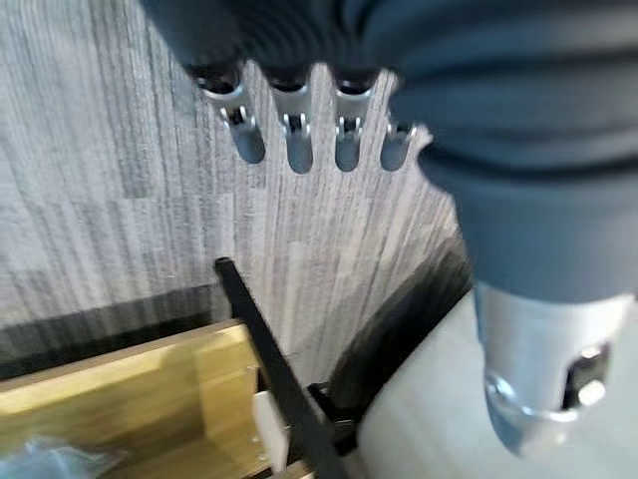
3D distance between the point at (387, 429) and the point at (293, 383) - 451 mm
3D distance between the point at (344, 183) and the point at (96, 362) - 406 mm
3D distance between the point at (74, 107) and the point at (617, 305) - 403 mm
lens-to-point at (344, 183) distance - 516 mm
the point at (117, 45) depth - 287 mm
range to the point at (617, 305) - 61 mm
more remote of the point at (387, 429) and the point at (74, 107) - the point at (387, 429)
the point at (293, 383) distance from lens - 313 mm
